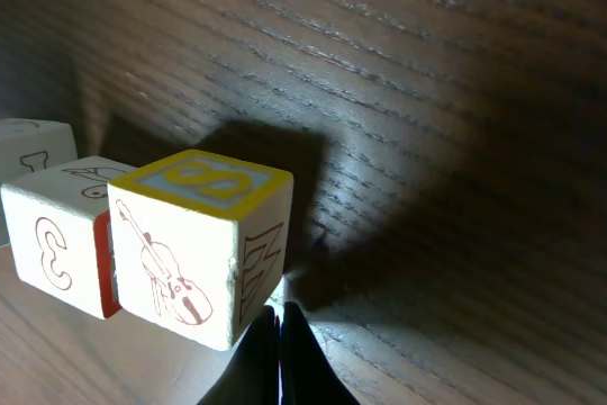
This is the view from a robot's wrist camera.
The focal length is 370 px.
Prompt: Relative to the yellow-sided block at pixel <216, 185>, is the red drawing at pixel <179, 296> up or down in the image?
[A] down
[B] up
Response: A

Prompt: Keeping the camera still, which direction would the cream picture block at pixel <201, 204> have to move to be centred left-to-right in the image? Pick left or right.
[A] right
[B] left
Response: A

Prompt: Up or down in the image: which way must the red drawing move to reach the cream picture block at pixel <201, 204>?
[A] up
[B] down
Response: A

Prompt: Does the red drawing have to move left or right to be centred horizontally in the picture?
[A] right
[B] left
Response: A

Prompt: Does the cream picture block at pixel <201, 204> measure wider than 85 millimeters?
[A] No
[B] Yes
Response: A

